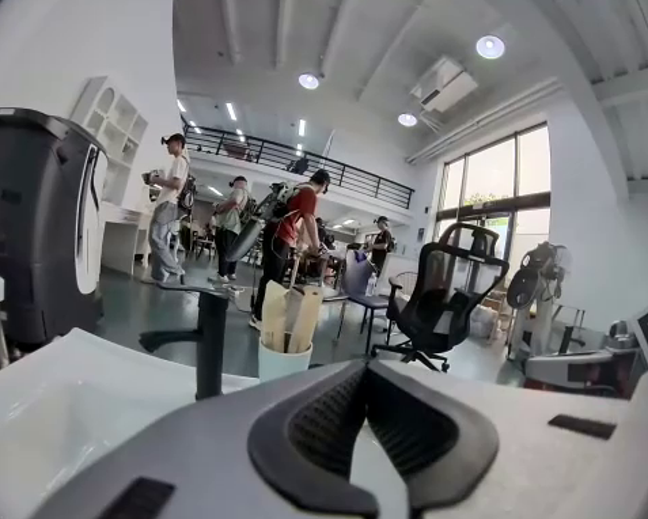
Operator: What's the z-distance of the surface at column 432, row 171 from the camera? Roughly is fine. Use a full sentence.
Robot: The estimated depth of the surface at column 432, row 171 from the camera is 5.5m.
Operator: What's the z-distance of the surface at column 268, row 117 from the camera? Roughly is fine. Use a full sentence.
Robot: The estimated depth of the surface at column 268, row 117 from the camera is 5.3m.
Operator: What's the z-distance of the surface at column 230, row 291 from the camera? Roughly is fine. Use a full sentence.
Robot: The estimated depth of the surface at column 230, row 291 from the camera is 2.6m.
Operator: What's the z-distance of the surface at column 257, row 151 from the camera? Roughly is fine. Use a full sentence.
Robot: The estimated depth of the surface at column 257, row 151 from the camera is 5.3m.
